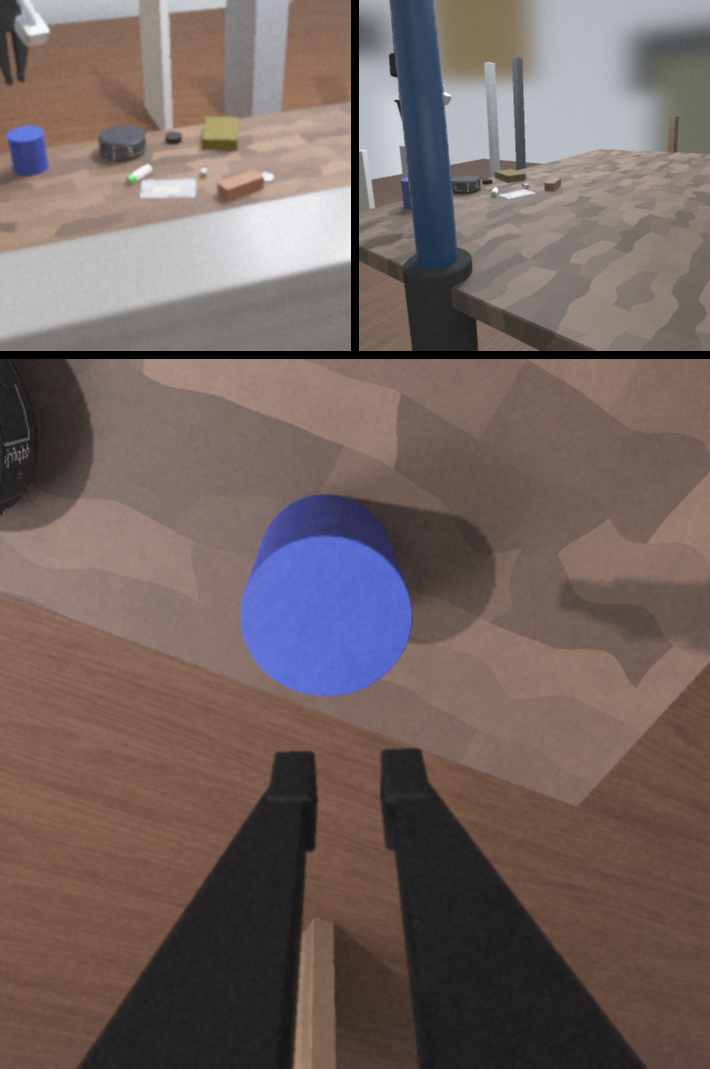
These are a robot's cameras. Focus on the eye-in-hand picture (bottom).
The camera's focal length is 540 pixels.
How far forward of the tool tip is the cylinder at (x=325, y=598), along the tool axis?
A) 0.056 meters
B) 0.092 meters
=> B) 0.092 meters
